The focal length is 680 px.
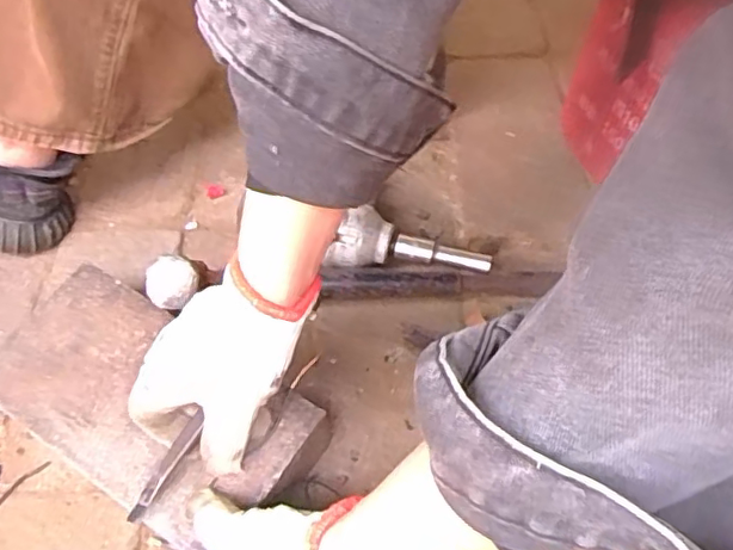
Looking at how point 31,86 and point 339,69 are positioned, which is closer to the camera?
point 339,69

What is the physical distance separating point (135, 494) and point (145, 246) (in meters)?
0.246

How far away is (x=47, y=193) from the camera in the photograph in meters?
0.544

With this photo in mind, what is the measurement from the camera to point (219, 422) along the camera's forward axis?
397 mm

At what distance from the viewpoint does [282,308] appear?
35.0 centimetres

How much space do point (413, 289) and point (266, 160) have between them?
0.223m

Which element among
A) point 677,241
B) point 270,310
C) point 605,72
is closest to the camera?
point 677,241

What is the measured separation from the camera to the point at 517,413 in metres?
0.230

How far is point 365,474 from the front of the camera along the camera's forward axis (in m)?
0.474

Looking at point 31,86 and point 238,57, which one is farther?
point 31,86

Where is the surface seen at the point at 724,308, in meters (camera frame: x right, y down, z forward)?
(0.082, 0.008, 0.161)

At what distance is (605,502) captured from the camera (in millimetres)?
207

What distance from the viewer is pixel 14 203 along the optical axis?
1.773 feet

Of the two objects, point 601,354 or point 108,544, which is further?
point 108,544

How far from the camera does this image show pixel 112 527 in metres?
0.458

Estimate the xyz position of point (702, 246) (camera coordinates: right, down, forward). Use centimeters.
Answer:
(8.1, -0.7, 16.9)

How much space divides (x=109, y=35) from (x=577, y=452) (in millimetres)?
408

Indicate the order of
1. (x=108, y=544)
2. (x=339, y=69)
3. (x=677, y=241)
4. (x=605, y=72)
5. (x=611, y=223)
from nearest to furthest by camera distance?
(x=677, y=241) < (x=611, y=223) < (x=339, y=69) < (x=108, y=544) < (x=605, y=72)

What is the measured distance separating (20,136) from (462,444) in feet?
1.366

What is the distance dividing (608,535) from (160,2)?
0.422 m

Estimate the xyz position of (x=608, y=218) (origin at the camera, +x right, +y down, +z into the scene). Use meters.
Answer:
(0.069, -0.016, 0.198)

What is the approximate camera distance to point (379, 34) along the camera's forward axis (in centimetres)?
30.2

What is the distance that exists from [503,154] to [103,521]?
1.529ft
